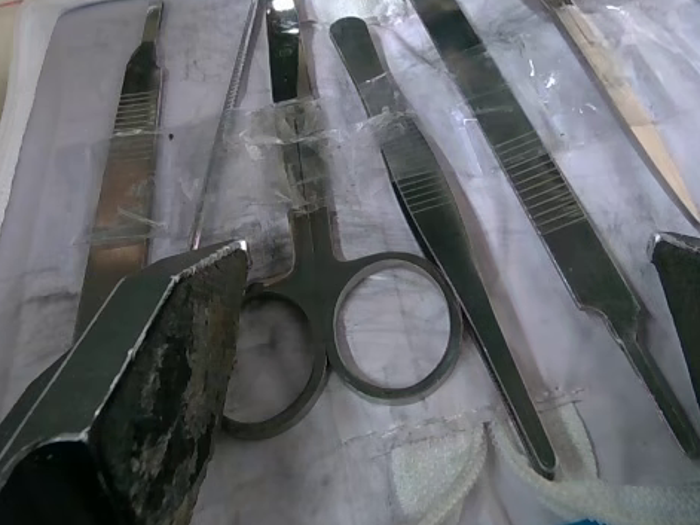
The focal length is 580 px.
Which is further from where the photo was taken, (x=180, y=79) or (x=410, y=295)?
(x=180, y=79)

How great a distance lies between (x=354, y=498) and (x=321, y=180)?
0.060 meters

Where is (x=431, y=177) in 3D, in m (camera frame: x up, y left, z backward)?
(0.017, -0.016, -0.114)

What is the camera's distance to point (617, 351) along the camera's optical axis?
92mm

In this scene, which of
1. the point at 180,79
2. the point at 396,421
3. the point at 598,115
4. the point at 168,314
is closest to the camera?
the point at 168,314

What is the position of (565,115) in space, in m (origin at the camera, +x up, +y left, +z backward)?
(0.031, -0.045, -0.117)

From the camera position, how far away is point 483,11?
14.1 centimetres

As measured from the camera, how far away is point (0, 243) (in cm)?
11.8

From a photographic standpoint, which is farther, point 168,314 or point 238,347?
point 238,347

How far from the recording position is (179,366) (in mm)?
74

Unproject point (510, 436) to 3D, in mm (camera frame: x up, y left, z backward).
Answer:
(-26, -24, -87)

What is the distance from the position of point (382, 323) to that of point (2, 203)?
0.084 m

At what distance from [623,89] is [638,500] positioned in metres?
0.081

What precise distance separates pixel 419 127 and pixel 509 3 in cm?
4.7

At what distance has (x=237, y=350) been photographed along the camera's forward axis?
10.1cm

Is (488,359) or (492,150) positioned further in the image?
(492,150)

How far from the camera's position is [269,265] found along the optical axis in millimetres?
109

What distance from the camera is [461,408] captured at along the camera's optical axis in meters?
0.091

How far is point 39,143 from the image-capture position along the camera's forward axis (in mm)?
134

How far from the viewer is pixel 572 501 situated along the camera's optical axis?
0.081 meters

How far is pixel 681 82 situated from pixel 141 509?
4.82 inches

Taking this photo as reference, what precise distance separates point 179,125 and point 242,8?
1.77 inches

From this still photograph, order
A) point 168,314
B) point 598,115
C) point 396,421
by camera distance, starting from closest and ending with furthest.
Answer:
point 168,314, point 396,421, point 598,115
